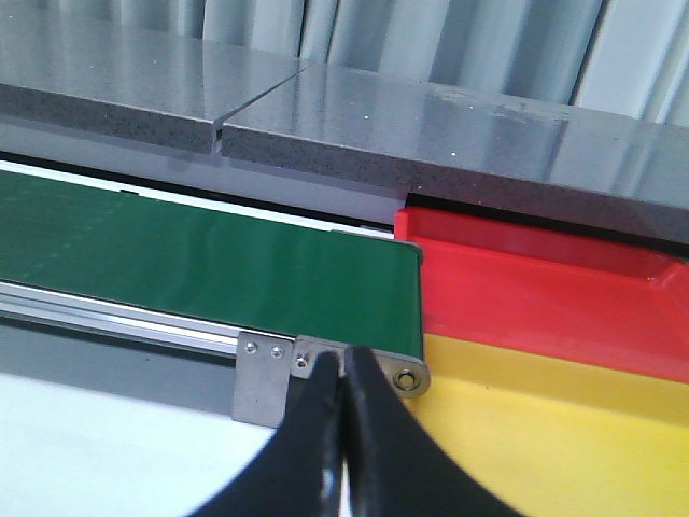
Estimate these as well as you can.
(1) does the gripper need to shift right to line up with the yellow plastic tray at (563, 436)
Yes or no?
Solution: yes
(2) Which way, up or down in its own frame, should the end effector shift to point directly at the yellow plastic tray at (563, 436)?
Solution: Move down.
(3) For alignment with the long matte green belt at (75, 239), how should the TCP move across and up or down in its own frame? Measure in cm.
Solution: Move 18.9 cm left and 5.5 cm down.
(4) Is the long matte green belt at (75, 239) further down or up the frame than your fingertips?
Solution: In the frame, the long matte green belt at (75, 239) appears further up.
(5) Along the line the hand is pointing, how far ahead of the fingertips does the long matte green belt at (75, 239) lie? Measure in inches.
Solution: Approx. 9.8 in.
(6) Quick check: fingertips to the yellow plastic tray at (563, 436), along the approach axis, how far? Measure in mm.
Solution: I'd say 199 mm.
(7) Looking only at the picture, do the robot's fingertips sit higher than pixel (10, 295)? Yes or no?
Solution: No.
